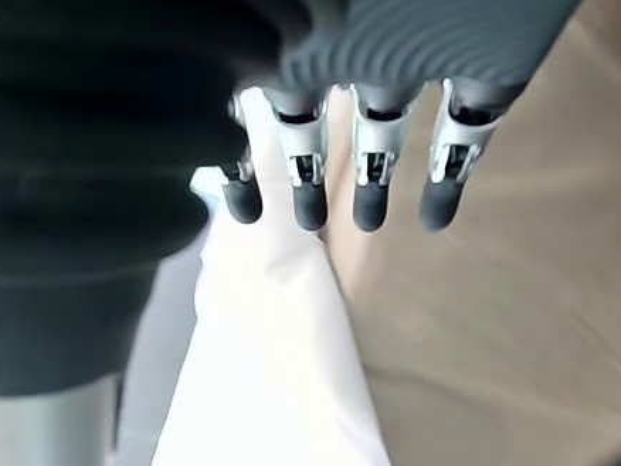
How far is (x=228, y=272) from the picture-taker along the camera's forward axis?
0.45 m

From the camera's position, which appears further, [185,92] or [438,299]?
[438,299]

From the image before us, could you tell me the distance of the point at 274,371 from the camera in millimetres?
363

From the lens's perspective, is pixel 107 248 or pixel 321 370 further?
pixel 321 370

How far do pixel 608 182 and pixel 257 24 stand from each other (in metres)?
0.52

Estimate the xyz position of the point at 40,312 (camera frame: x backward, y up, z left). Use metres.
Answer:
(-0.060, -0.011, 0.037)

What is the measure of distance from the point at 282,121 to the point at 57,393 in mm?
91

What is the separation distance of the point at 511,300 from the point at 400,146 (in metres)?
0.35

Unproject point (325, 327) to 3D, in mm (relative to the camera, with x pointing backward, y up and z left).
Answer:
(-386, -83, -13)

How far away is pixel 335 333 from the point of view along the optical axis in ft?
1.26

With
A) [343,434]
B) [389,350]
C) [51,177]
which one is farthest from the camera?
[389,350]

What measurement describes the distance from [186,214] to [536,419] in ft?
1.52

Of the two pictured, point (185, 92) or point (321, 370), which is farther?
point (321, 370)

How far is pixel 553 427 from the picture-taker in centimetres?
42.1

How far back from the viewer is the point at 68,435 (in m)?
0.07

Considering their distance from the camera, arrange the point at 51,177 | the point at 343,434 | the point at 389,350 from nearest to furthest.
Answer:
the point at 51,177 → the point at 343,434 → the point at 389,350

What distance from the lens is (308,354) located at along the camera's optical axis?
365mm

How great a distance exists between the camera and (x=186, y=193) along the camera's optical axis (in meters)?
0.07

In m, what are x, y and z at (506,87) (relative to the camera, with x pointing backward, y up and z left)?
(-0.095, 0.029, -0.040)

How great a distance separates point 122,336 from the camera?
0.235ft

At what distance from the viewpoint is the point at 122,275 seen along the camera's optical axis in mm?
65

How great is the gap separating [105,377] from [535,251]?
0.46m

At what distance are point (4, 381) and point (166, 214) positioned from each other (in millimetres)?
34
